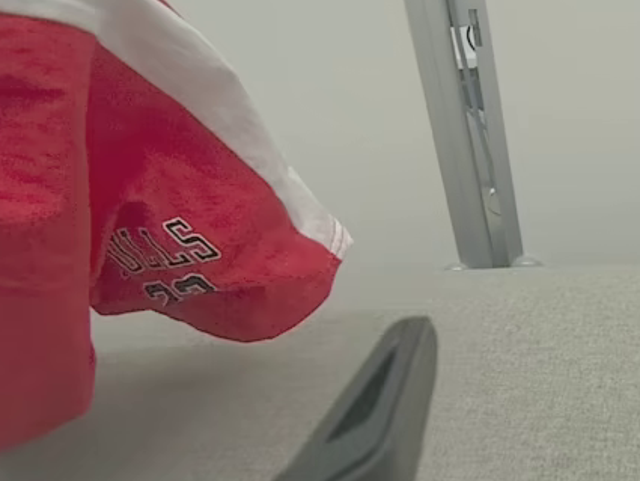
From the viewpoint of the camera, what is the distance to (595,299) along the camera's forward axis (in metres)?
0.408

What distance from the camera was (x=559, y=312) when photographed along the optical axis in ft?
1.316

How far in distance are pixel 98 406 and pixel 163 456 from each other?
80 mm

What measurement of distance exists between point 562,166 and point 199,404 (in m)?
0.447

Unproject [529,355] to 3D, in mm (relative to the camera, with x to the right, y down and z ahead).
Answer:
(102, 58, 366)

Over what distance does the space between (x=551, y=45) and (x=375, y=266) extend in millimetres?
307

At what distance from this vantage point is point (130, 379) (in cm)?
46.8

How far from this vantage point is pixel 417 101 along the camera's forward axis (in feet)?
2.468

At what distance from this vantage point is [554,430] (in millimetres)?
300

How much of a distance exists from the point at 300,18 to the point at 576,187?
1.025ft

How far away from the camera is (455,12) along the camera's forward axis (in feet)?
2.343

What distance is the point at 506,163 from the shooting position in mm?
741

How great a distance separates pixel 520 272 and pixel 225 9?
18.28 inches

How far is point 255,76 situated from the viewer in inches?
32.08

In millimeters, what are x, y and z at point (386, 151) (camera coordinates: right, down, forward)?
(66, -91, 787)

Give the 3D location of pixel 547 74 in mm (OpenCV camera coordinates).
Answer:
(208, -160, 689)

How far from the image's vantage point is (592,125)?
0.684 metres
